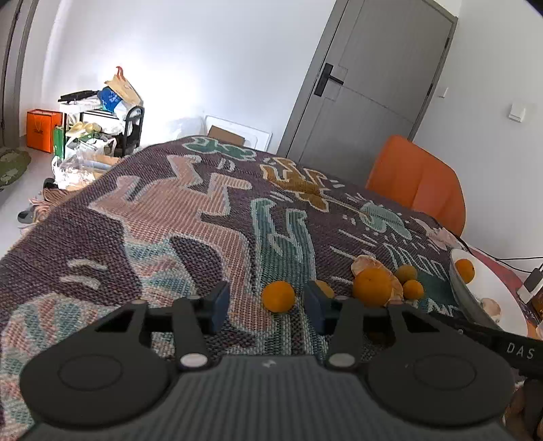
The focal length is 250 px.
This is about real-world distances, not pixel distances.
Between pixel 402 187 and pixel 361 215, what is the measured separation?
1.664ft

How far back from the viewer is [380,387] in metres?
0.046

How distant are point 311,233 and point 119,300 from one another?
8.35 inches

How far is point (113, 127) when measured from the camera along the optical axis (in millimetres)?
1351

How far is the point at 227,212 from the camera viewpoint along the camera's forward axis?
10.65 inches

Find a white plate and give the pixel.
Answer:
[499, 299]

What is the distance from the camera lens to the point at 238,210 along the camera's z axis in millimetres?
282

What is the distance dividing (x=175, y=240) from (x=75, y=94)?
193.8cm

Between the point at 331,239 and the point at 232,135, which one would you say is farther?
the point at 232,135

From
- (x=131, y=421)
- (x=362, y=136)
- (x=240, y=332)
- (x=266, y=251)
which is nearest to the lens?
(x=131, y=421)

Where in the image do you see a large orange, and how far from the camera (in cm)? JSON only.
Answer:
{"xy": [372, 287], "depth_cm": 20.8}

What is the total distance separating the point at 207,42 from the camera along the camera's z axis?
1289 millimetres

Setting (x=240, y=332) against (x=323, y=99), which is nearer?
(x=240, y=332)

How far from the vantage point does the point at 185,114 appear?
5.096 feet

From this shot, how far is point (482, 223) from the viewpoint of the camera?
86.8 centimetres

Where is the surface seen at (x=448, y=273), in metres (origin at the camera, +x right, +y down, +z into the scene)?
(0.297, 0.078, 0.336)

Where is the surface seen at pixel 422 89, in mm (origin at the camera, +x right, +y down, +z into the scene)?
(1108, -992, 1373)

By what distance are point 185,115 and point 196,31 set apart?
0.613 m

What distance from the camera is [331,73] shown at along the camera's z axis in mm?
1386

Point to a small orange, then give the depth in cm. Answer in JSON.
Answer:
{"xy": [278, 296], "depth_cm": 17.7}
